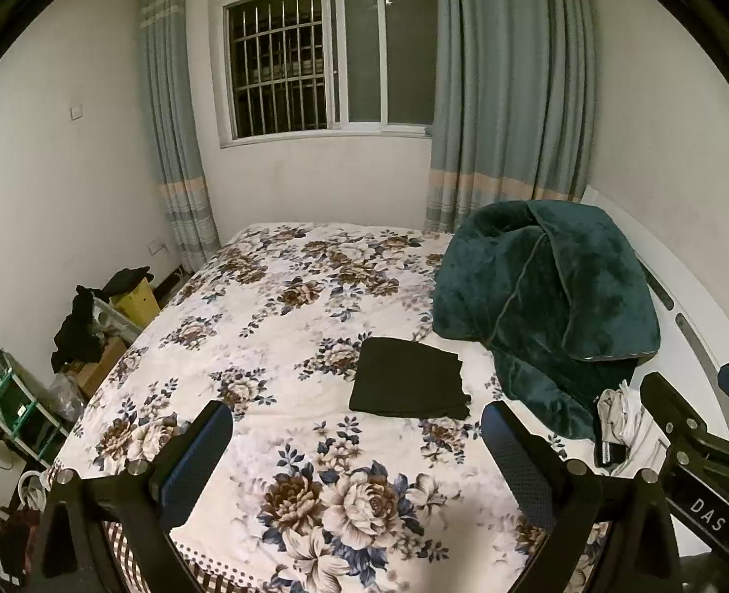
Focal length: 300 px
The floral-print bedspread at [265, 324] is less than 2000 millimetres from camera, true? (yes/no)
yes
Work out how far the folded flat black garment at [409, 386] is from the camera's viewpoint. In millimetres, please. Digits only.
831
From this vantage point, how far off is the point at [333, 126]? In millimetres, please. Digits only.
1613
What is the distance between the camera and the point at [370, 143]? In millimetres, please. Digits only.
1532
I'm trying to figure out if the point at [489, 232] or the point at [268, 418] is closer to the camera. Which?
point at [268, 418]
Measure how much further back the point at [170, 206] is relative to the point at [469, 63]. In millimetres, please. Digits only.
578
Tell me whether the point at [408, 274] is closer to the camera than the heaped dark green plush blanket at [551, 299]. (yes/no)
no
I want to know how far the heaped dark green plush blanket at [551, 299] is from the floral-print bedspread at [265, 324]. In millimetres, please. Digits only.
978
